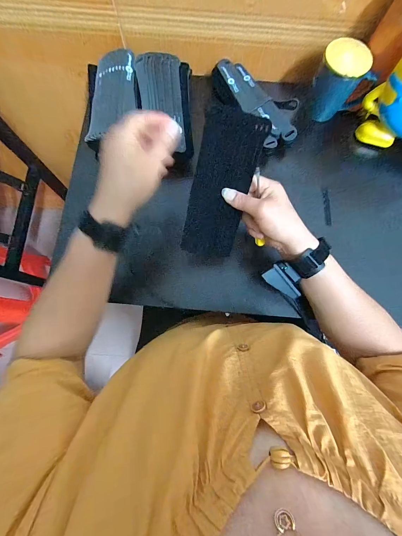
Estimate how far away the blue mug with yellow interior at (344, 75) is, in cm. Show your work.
Edges: (354, 38), (321, 123)
Real size ≈ 17.2 cm
Size in the image = √((354 - 321)² + (123 - 38)²) = 91 px
Focal length ≈ 240 px
Distance from the camera = focal length × real size / size in the image = 240 × 17.2 / 91 = 45.4 cm
